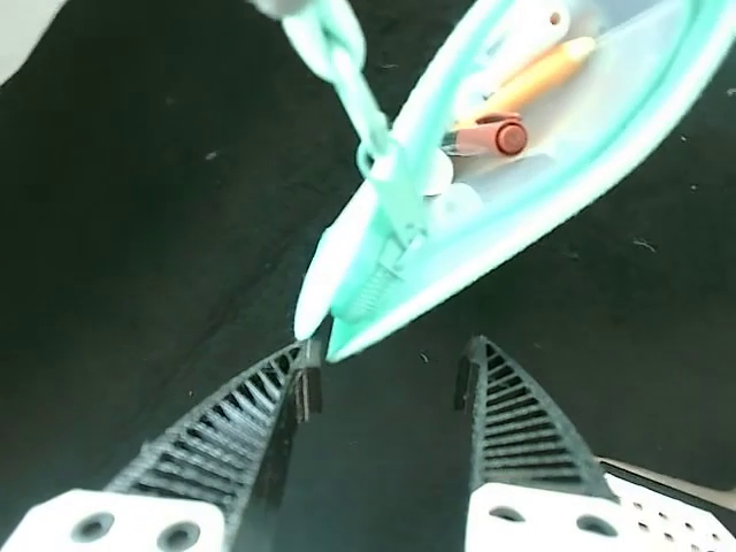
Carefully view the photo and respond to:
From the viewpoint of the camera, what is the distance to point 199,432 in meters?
0.097

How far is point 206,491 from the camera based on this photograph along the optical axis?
8.6cm

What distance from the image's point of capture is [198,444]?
0.310 feet

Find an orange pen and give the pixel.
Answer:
(541, 78)

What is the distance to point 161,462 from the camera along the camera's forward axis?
90 mm

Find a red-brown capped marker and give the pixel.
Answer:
(489, 138)

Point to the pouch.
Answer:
[598,151]
